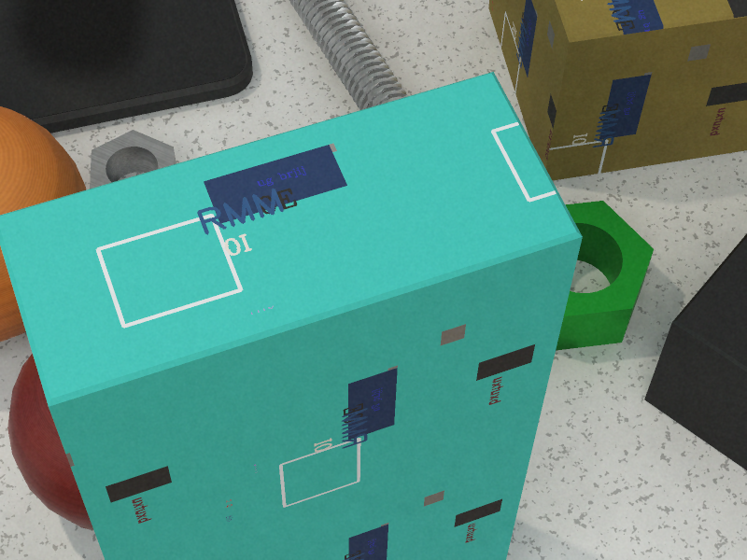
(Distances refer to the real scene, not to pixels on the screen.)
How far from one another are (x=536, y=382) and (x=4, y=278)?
0.173 meters

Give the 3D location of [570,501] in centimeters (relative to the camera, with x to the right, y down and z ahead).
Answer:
(5.6, 6.3, 43.1)

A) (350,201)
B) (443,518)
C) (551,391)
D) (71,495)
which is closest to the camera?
(350,201)

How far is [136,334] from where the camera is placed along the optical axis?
247 mm

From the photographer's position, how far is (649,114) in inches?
18.44

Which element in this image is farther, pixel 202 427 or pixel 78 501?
pixel 78 501

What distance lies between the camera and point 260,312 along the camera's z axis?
9.84 inches

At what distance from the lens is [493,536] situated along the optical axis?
1.206ft

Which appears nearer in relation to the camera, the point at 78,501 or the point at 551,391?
the point at 78,501

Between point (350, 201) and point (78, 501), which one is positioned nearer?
point (350, 201)

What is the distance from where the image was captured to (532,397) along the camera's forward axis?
0.308 m

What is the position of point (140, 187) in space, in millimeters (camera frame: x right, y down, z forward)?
(-40, -16, 263)

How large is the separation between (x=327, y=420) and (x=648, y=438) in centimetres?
18.4

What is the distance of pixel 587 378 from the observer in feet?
1.483

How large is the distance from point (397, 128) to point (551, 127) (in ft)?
0.669

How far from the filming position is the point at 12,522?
42.6cm

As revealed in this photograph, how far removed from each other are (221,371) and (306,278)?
0.069ft

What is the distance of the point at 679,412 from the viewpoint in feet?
1.440

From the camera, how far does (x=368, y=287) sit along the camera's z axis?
0.253m

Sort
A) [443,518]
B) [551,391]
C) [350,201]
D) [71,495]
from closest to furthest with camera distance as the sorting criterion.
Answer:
[350,201]
[443,518]
[71,495]
[551,391]

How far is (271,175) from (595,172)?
0.243m

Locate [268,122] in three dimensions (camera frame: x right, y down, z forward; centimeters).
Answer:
(-3.5, -5.2, 50.1)

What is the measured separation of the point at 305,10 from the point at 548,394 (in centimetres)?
15.3
